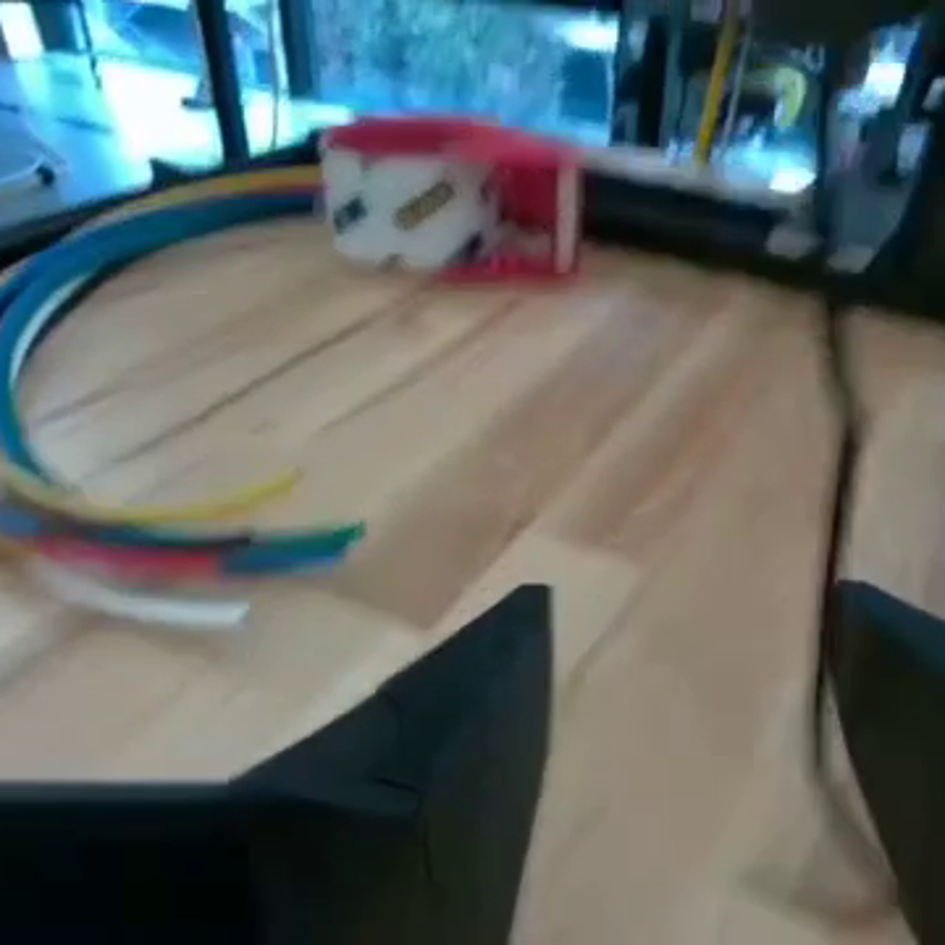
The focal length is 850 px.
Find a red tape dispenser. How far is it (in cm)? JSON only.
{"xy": [447, 187], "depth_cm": 39.3}
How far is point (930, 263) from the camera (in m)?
0.394
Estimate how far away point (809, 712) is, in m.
0.212
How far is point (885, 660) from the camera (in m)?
0.083
